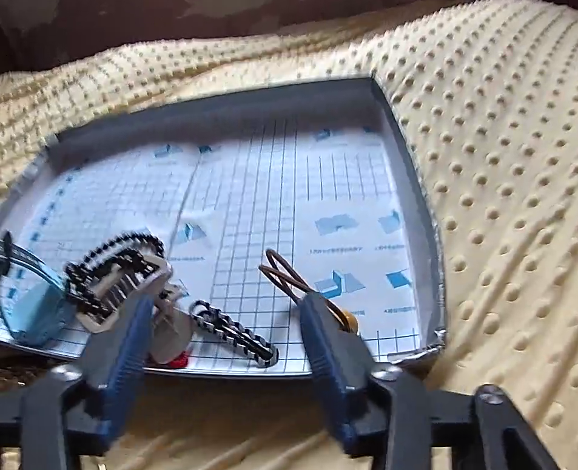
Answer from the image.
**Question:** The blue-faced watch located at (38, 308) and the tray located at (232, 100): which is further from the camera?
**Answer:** tray

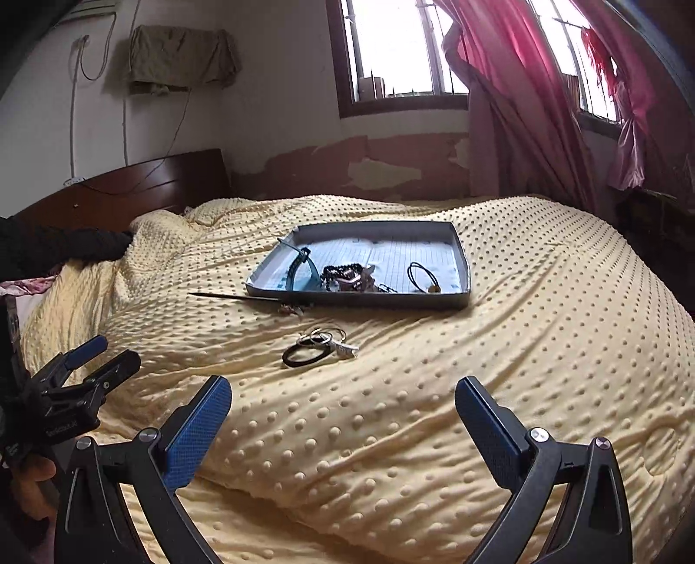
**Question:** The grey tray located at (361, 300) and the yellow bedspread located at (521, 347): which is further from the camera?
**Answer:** grey tray

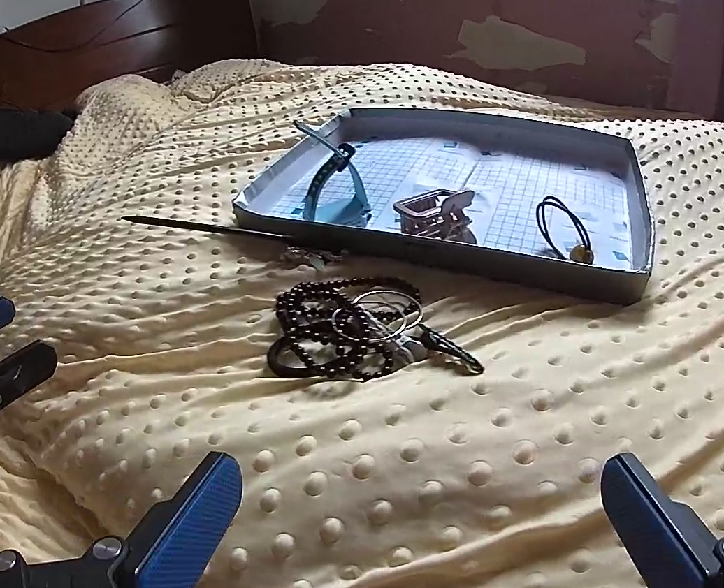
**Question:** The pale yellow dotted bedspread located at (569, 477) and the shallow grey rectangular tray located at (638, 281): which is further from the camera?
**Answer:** shallow grey rectangular tray

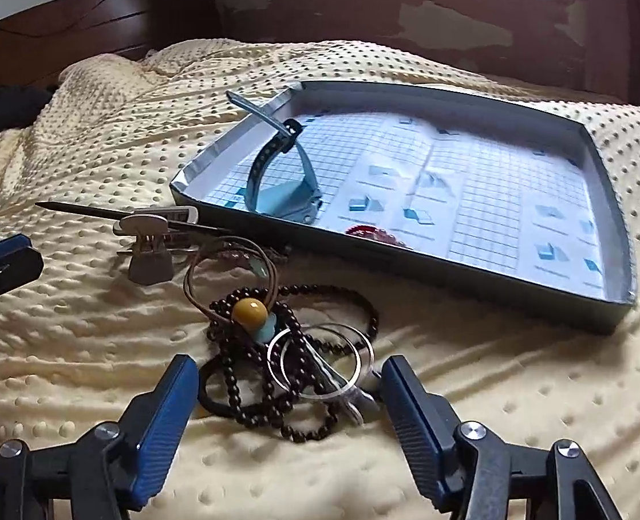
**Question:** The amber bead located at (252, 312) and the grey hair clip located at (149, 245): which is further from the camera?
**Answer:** grey hair clip

